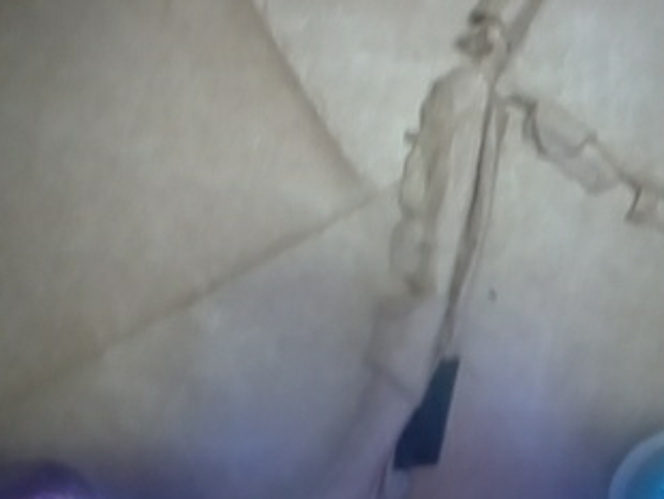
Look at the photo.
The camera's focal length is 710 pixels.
**Question:** is the spot at (654, 101) further away than 5 centimeters from cam
[1] No [2] Yes
**Answer:** 2

**Question:** How far off is the spot at (157, 65) from the spot at (455, 221)?
[1] 5.7 centimeters [2] 11.7 centimeters [3] 4.0 centimeters [4] 8.2 centimeters
**Answer:** 3

**Question:** The spot at (157, 65) — depth?
[1] 8.5 centimeters [2] 17.3 centimeters
**Answer:** 1

**Question:** Could you check if the spot at (249, 112) is closer to the camera than 19 centimeters?
[1] Yes [2] No
**Answer:** 1

